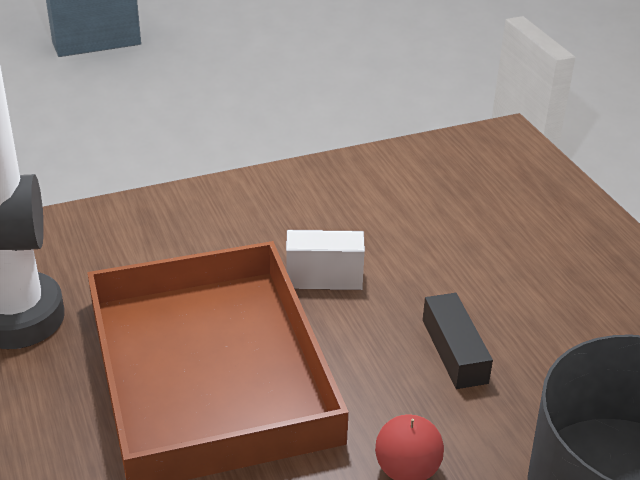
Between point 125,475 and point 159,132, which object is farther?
point 159,132

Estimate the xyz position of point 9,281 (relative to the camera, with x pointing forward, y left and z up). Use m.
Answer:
(1.080, 0.330, -0.044)

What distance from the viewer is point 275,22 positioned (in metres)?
3.861

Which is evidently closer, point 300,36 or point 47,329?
point 47,329

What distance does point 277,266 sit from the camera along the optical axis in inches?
46.12

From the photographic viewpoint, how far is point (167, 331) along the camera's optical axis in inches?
44.73

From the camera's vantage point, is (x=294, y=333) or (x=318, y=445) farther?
(x=294, y=333)

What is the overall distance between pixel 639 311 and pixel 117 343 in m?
0.600

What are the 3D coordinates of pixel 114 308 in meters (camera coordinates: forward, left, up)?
(1.165, 0.236, -0.079)

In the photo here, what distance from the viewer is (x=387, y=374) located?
1093 millimetres

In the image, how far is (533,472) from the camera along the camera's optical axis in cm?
94.6

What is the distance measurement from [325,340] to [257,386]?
0.344 ft

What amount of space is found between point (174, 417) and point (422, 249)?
0.401m

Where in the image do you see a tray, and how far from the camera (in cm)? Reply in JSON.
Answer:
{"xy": [212, 364], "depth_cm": 109.5}

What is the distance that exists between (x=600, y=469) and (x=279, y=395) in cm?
32.9

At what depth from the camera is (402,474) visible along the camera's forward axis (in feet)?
3.101

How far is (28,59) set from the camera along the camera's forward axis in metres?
3.582

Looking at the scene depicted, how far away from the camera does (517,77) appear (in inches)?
114.45
